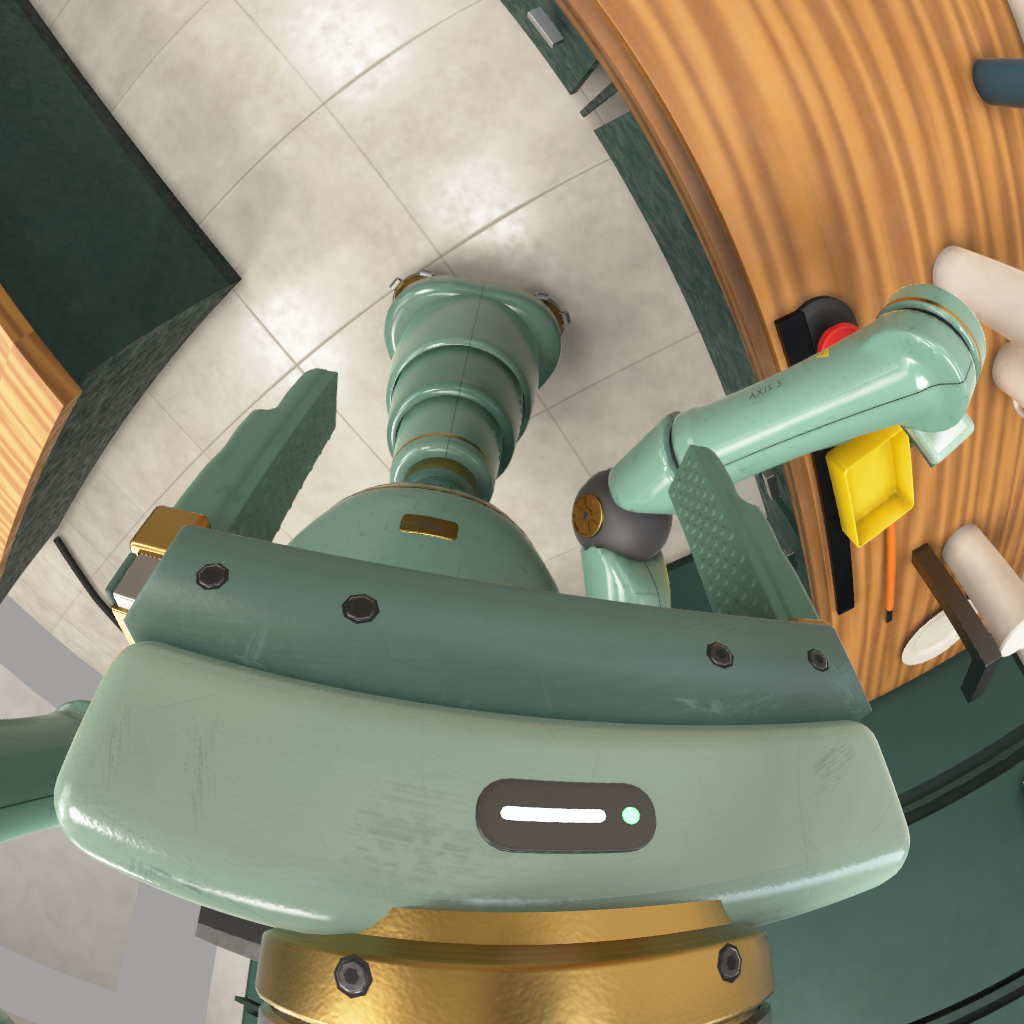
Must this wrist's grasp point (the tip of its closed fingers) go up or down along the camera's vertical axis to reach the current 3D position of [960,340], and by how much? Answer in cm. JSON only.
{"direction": "up", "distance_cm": 7.0}

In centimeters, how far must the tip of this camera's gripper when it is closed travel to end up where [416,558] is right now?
34.4

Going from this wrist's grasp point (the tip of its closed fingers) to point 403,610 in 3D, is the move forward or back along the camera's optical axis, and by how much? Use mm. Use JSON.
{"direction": "back", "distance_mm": 90}

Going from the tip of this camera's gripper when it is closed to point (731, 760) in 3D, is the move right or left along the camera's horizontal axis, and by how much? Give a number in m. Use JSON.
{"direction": "right", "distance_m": 0.026}

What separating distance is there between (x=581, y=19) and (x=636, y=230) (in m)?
1.005

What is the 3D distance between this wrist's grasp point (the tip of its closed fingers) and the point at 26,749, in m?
0.332

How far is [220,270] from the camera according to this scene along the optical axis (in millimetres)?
1211

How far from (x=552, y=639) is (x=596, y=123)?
1.470 meters

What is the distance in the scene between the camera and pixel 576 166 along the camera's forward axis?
112.9 cm

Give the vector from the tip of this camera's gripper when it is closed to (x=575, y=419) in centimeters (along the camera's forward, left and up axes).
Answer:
(148.5, -21.2, 28.5)

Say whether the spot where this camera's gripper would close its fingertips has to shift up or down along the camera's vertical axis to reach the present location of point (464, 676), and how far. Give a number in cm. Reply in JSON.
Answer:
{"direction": "down", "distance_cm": 4.4}

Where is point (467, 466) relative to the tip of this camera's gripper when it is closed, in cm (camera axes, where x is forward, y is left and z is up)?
(61.7, 7.0, 4.6)

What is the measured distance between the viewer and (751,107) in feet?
1.171

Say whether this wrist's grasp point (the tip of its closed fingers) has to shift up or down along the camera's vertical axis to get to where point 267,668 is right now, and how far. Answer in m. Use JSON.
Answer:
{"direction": "down", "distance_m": 0.042}

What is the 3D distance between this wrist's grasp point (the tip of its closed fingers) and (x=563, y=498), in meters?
1.702

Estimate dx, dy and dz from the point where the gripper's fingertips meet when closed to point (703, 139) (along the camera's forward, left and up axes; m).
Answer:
(0.237, -0.198, 0.363)

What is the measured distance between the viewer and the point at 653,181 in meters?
0.806

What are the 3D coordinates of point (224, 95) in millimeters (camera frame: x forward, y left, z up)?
(916, 844, 1222)

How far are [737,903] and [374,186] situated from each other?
1.530 m

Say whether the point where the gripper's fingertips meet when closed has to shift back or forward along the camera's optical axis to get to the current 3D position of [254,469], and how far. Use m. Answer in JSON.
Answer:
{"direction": "back", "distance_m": 0.056}
